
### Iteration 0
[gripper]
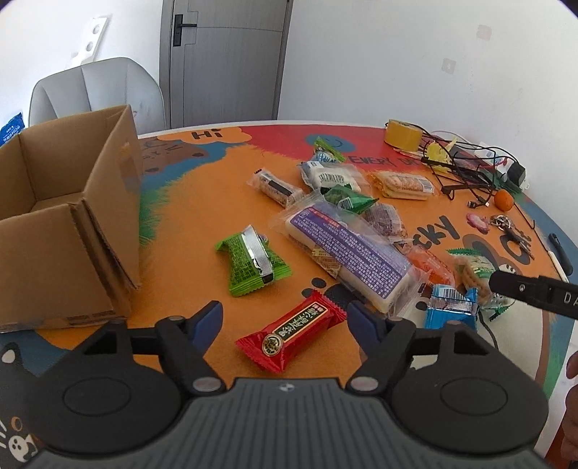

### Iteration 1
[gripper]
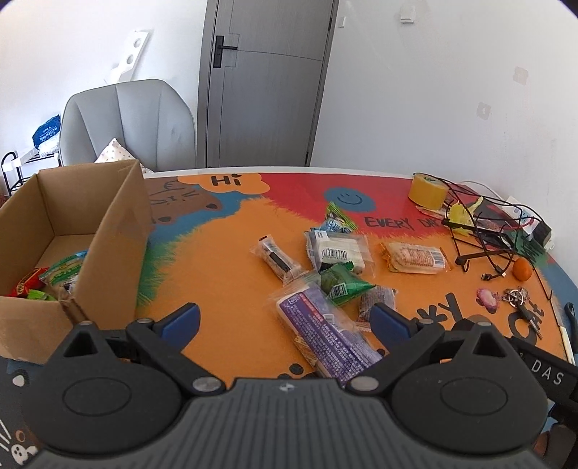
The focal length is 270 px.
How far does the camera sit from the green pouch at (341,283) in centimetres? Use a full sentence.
The distance from the camera to the green pouch at (341,283) is 25 cm.
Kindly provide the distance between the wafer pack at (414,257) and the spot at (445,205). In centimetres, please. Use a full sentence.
As the crow flies, the wafer pack at (414,257) to the spot at (445,205) is 29 cm.
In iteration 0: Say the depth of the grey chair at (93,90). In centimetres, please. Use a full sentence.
The grey chair at (93,90) appears at a camera distance of 59 cm.
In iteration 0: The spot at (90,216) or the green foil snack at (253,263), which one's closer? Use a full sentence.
For the green foil snack at (253,263) versus the spot at (90,216), closer to the camera is the spot at (90,216).
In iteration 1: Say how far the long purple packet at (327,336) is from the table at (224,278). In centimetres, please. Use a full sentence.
The direct distance between the long purple packet at (327,336) and the table at (224,278) works out to 13 cm.
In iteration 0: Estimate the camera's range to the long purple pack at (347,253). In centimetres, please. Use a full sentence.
The range from the camera to the long purple pack at (347,253) is 20 cm.
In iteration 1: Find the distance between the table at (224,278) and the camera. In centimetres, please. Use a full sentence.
Along the camera's viewing axis, the table at (224,278) is 28 cm out.
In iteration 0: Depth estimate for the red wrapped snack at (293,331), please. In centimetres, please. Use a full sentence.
The camera sees the red wrapped snack at (293,331) at a depth of 15 cm.
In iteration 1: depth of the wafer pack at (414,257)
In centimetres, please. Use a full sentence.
The distance between the lens and the wafer pack at (414,257) is 31 cm.
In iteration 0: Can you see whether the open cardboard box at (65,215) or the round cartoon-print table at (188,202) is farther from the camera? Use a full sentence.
Of the open cardboard box at (65,215) and the round cartoon-print table at (188,202), the one sitting further away is the round cartoon-print table.
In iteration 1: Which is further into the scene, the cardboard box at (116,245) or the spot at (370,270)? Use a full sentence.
When the cardboard box at (116,245) and the spot at (370,270) are compared by camera distance, the farther is the spot at (370,270).
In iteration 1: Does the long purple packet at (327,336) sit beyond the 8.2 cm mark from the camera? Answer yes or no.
Yes
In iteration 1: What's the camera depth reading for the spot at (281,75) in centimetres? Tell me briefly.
The spot at (281,75) is at a depth of 161 cm.
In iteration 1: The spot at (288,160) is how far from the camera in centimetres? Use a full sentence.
From where the picture was taken, the spot at (288,160) is about 204 cm away.
